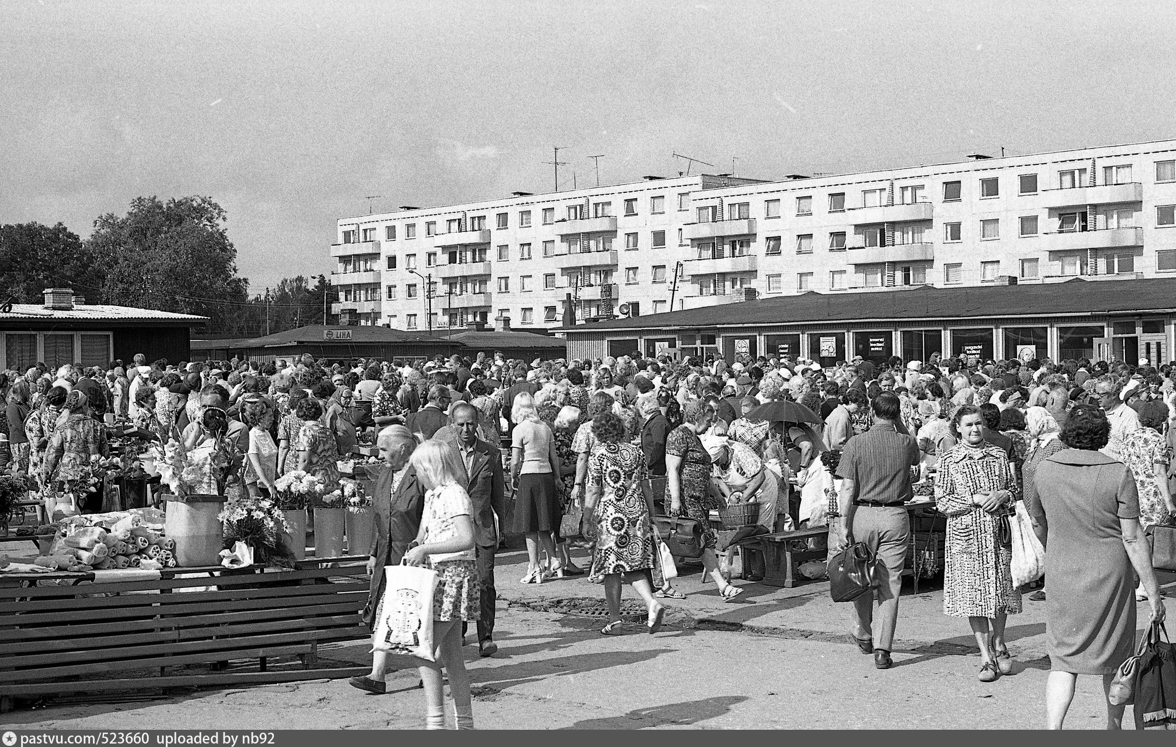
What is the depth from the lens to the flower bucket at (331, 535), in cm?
860.9
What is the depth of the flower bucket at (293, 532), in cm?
836.7
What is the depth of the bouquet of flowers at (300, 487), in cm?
858.6
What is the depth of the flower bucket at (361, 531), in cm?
878.1
